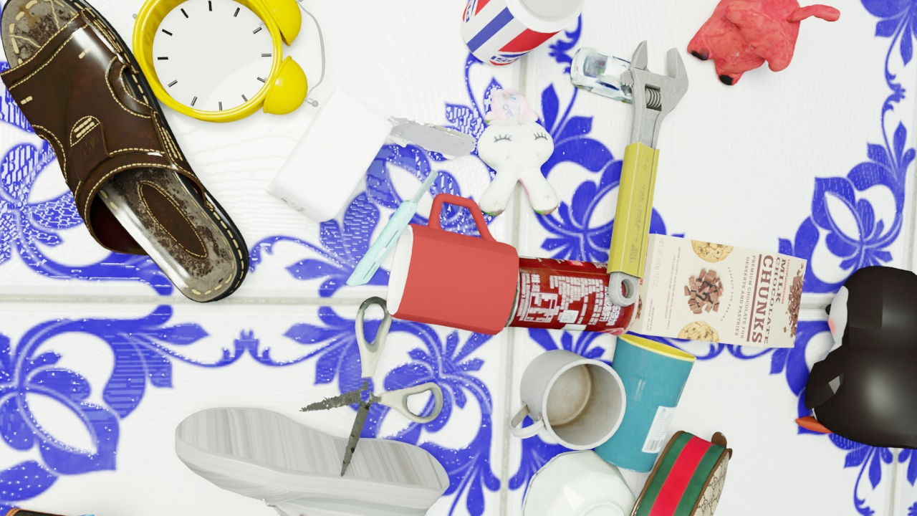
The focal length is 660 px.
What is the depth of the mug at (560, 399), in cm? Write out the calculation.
Endpoints: (520, 384), (625, 412)
Actual size ≈ 10.4 cm
Size in the image = √((625 - 520)² + (412 - 384)²) = 109 px
Distance from the camera = focal length × actual size / size in the image = 660 × 10.4 / 109 = 63.0 cm
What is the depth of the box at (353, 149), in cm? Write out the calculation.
Endpoints: (268, 192), (474, 144)
Actual size ≈ 18.0 cm
Size in the image = √((474 - 268)² + (192 - 144)²) = 212 px
Distance from the camera = focal length × actual size / size in the image = 660 × 18.0 / 212 = 56.0 cm
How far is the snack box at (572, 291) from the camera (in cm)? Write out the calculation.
Endpoints: (516, 298), (635, 307)
Actual size ≈ 11.4 cm
Size in the image = √((635 - 516)² + (307 - 298)²) = 119 px
Distance from the camera = focal length × actual size / size in the image = 660 × 11.4 / 119 = 63.2 cm
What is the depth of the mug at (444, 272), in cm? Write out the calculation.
Endpoints: (468, 198), (445, 326)
Actual size ≈ 11.6 cm
Size in the image = √((468 - 445)² + (326 - 198)²) = 130 px
Distance from the camera = focal length × actual size / size in the image = 660 × 11.6 / 130 = 58.9 cm
